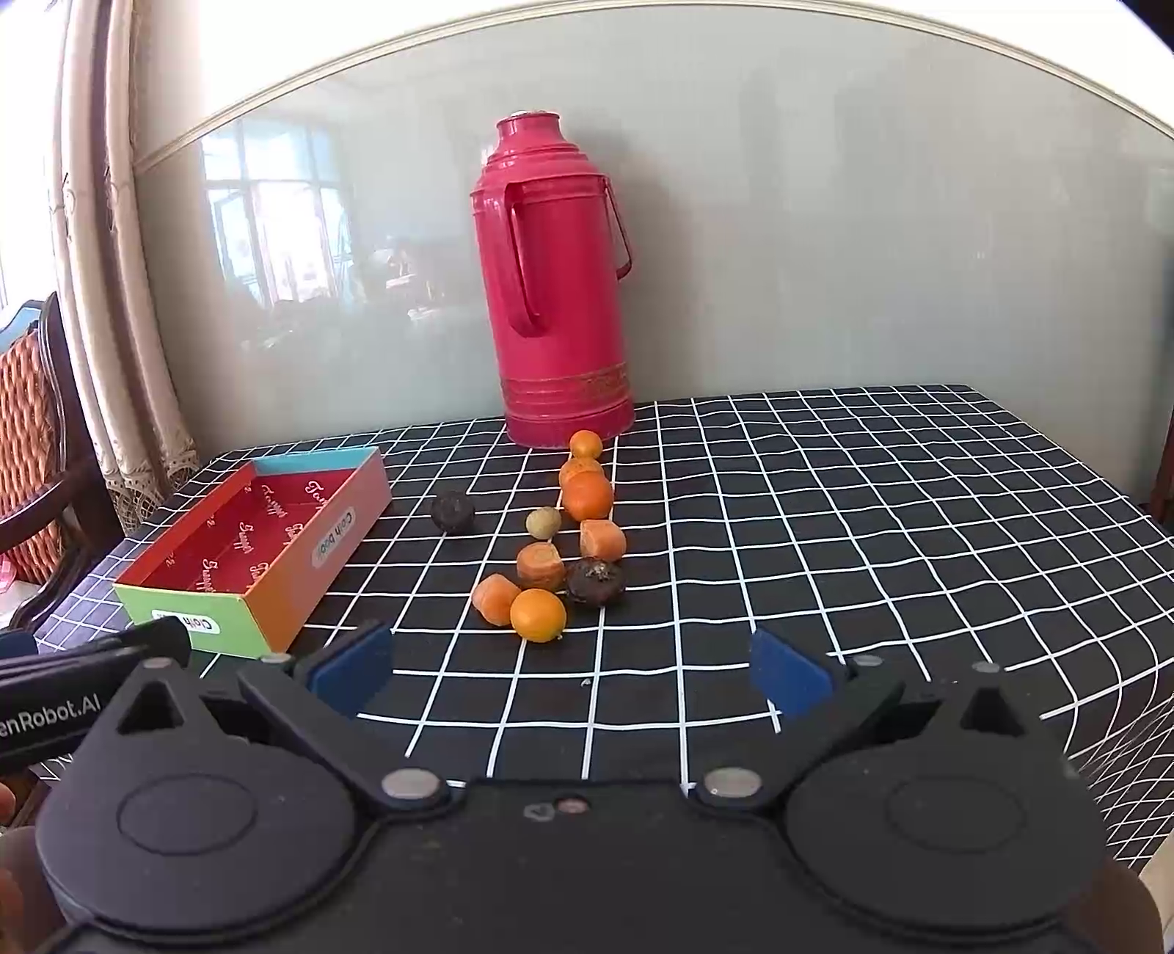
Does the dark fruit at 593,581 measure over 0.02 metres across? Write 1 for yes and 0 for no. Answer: 1
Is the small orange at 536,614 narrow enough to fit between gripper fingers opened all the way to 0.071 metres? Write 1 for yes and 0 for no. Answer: 1
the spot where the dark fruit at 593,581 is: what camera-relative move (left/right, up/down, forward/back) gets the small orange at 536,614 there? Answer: 0.033 metres right, then 0.015 metres up, then 0.027 metres forward
